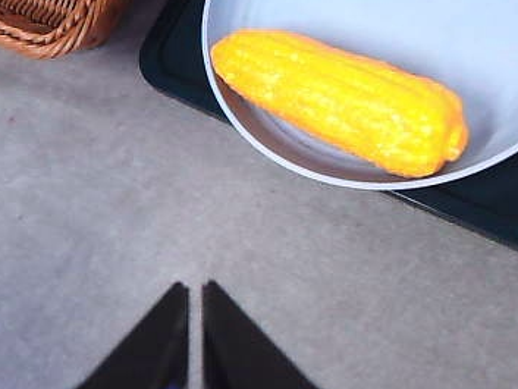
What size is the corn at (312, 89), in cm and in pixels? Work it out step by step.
Physical size ≈ 13.4 cm
Opposite edges: (211, 52), (466, 146)
Size in pixels = √((466 - 211)² + (146 - 52)²) = 272 px
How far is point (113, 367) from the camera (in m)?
0.087
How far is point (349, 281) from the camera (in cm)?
32.5
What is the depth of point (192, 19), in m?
0.405
